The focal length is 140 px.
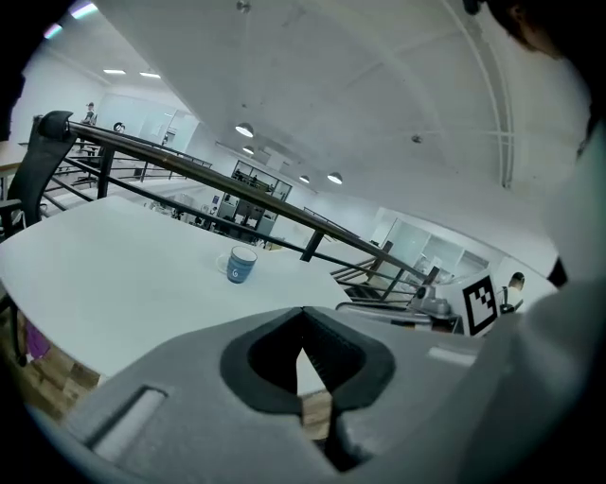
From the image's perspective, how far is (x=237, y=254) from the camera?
14.79 inches

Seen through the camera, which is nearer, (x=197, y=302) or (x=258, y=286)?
(x=197, y=302)

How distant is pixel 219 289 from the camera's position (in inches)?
13.61

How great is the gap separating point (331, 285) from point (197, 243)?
0.646 m

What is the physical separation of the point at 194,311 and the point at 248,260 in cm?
18.6

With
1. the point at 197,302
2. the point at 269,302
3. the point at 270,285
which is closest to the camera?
the point at 197,302

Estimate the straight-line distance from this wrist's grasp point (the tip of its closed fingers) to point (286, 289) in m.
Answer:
0.424

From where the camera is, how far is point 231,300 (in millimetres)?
337

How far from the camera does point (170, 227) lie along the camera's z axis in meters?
0.454

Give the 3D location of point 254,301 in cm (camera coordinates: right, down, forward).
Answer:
(-13.9, 17.4, 37.7)

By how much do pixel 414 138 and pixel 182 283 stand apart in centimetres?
315.0

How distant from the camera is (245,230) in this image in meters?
0.805

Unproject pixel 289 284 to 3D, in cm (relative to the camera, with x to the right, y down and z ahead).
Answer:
(-5.6, 17.5, 55.3)

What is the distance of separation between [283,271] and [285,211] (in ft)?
1.150

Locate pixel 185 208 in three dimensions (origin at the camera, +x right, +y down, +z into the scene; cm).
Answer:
(-63.7, -17.2, 63.4)

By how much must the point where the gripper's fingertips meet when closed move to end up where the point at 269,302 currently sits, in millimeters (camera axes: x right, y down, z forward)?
(-110, 133, 294)

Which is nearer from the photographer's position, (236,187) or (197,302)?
(197,302)

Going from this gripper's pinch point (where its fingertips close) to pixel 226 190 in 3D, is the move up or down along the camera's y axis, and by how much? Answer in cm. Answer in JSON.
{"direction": "up", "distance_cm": 30.8}

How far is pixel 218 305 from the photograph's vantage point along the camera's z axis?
0.982 feet

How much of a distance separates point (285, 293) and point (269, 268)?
14.8cm

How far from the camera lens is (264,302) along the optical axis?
1.285 ft

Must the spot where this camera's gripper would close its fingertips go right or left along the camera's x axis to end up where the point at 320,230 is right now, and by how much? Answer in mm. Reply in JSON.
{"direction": "right", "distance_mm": 105}

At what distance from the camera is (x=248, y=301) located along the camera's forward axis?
0.366m

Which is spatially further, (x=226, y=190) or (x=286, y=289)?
(x=226, y=190)

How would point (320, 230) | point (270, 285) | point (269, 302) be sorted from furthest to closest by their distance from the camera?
point (320, 230)
point (270, 285)
point (269, 302)

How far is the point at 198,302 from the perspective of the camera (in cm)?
27.3

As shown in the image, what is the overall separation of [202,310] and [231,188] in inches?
23.33
